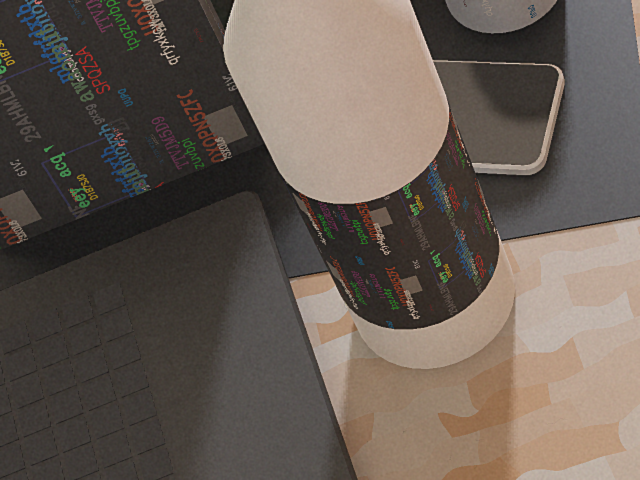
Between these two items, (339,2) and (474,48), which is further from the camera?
(474,48)

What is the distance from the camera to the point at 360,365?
1.22 metres

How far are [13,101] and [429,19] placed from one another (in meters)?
0.25

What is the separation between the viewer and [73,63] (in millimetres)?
1230

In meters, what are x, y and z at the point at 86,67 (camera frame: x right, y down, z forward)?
(-0.125, -0.092, 1.235)

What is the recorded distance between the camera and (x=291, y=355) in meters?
1.22

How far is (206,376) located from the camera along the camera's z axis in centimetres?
123.0

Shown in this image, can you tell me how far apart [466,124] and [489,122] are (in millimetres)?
13

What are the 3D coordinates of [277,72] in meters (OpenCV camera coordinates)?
(-0.019, -0.074, 1.021)

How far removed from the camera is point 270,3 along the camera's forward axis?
1004 millimetres

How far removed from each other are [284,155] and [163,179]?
261 millimetres

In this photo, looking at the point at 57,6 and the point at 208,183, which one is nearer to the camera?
the point at 57,6

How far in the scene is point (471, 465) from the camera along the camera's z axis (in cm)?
117.2

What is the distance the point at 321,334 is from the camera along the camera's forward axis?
1241 mm

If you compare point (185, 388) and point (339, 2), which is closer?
point (339, 2)

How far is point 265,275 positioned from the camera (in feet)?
4.12

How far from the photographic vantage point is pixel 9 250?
1.33 m

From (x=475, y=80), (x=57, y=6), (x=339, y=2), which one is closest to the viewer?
(x=339, y=2)

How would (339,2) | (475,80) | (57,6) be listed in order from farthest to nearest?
1. (475,80)
2. (57,6)
3. (339,2)

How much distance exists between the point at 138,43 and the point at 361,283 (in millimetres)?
191

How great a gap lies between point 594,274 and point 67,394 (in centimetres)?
28.9

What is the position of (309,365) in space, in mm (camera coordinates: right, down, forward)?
(-6, 66, 1216)

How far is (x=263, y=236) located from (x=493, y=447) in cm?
18.7
